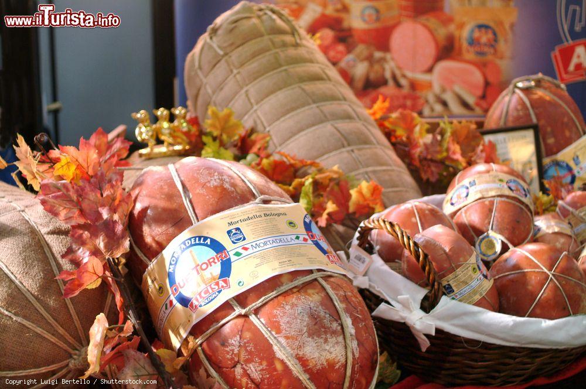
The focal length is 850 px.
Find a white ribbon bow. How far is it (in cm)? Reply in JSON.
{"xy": [408, 318], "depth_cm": 144.5}
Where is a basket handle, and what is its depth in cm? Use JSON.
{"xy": [411, 249], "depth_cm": 140.3}
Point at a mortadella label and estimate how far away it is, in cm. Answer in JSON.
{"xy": [230, 262], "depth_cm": 127.6}
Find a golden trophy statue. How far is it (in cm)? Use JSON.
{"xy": [163, 132], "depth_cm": 201.5}
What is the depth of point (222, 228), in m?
1.297
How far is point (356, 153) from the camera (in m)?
1.956
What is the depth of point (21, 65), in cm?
230.8
